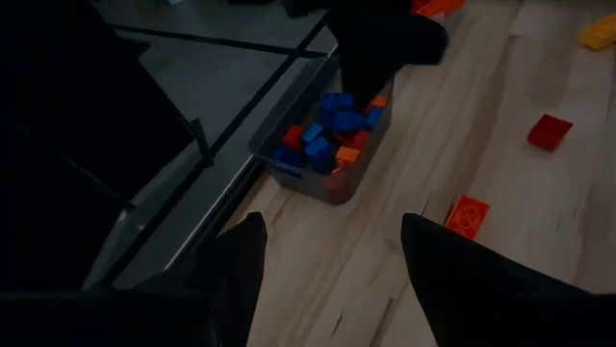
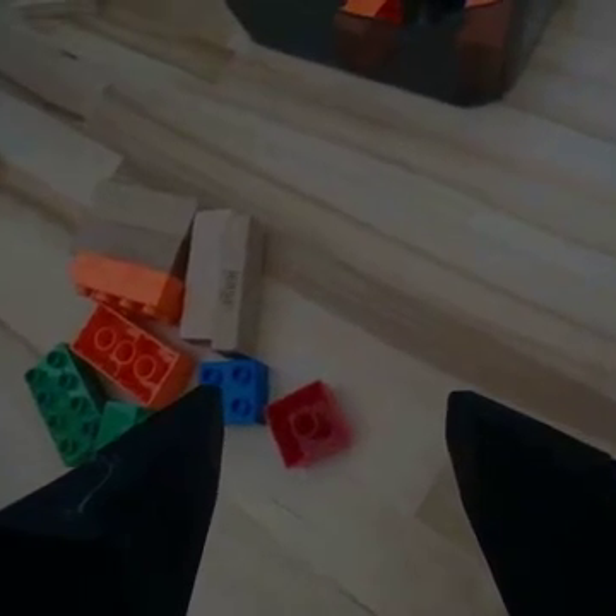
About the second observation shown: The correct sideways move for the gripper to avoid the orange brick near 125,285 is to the right.
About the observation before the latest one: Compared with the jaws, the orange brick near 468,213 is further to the right in the image.
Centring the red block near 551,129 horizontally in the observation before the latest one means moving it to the left.
